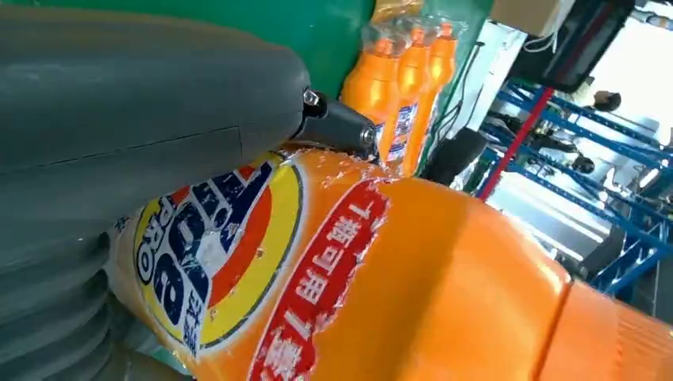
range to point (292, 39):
13.3 inches
